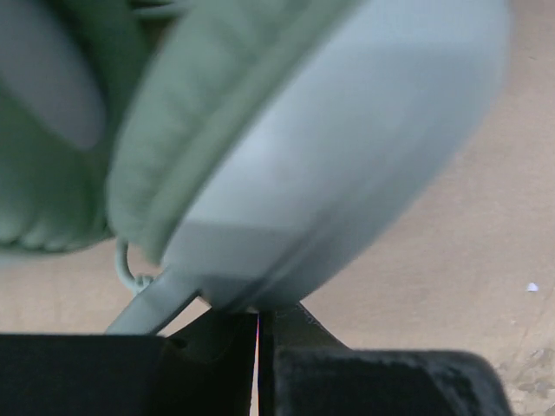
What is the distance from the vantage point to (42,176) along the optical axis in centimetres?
10.6

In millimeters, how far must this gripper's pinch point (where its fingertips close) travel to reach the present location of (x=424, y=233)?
74

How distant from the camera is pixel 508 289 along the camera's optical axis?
0.581ft

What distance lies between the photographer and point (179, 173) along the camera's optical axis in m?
0.084

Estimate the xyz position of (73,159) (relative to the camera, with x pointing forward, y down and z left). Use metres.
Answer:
(0.115, -0.015, 0.062)

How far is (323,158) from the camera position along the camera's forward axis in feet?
0.265

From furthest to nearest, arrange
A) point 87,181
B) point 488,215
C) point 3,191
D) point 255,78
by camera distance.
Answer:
point 488,215
point 87,181
point 3,191
point 255,78

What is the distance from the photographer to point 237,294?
9.8cm

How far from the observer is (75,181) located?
115 mm

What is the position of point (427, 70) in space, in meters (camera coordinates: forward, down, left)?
(0.080, -0.030, -0.033)

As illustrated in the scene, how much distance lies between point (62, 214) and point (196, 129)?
6.0 cm

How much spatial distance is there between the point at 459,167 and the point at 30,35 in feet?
0.521

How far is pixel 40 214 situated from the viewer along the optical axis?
10.7 centimetres

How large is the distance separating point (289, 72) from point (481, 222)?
13.2 centimetres

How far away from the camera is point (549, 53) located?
13.7cm

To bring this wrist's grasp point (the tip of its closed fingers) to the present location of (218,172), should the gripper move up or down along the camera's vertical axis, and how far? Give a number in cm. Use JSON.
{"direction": "up", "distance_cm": 3.4}

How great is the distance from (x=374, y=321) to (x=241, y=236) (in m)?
0.124

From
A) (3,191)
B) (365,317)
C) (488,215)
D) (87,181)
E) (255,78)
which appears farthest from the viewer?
(365,317)

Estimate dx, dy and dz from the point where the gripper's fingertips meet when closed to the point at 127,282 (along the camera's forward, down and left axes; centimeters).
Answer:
(2.9, 0.9, 6.7)

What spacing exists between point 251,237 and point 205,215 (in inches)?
0.46

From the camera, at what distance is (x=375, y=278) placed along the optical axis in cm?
17.6

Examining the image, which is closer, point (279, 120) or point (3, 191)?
point (279, 120)

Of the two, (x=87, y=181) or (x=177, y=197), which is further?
(x=87, y=181)

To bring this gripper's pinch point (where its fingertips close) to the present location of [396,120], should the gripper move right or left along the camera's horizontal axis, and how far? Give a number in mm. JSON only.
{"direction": "right", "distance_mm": 30}

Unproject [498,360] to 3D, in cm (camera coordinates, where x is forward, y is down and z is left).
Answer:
(19.4, 8.2, -11.8)
